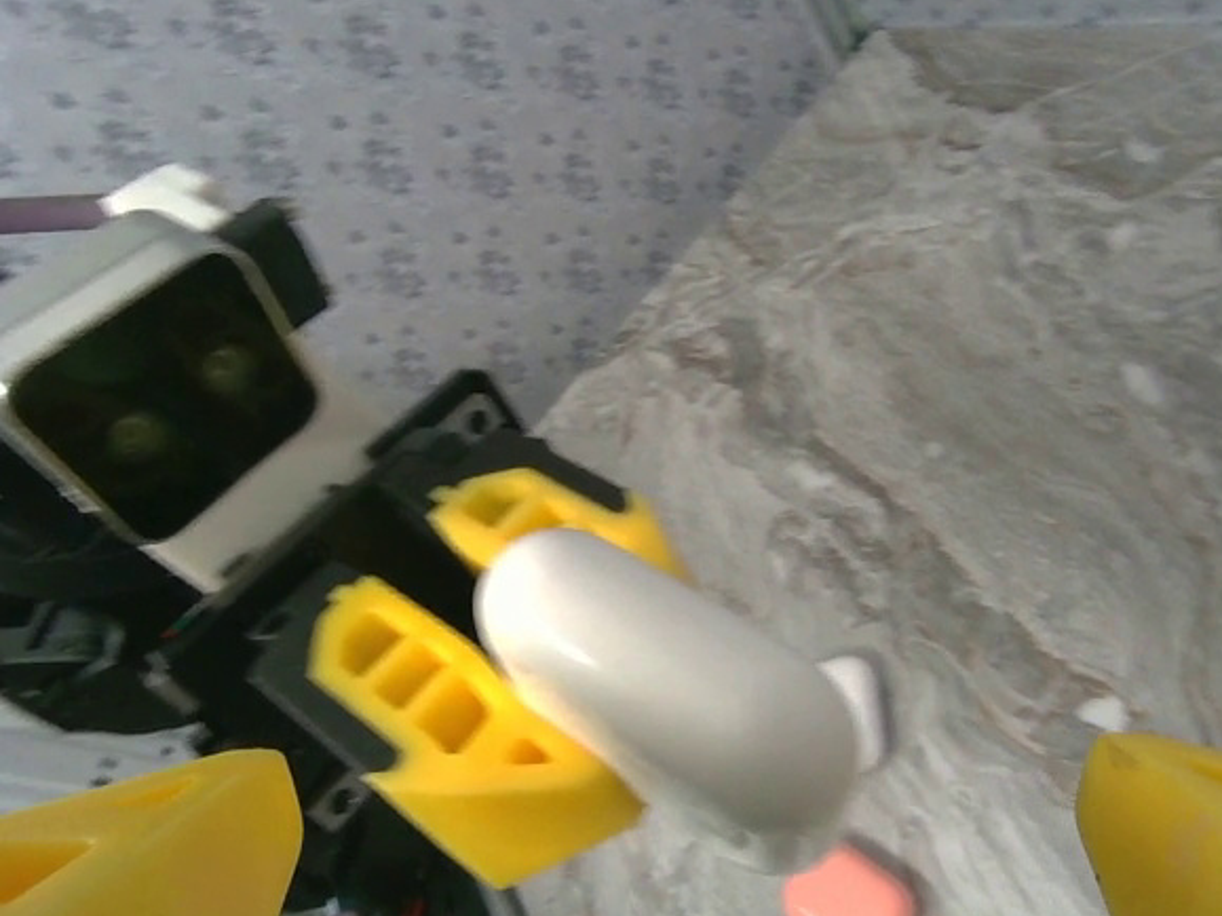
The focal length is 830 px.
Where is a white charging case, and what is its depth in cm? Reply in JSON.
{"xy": [724, 727], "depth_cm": 10.2}
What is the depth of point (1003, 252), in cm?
53.8
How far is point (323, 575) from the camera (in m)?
0.16
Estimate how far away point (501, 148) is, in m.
0.71
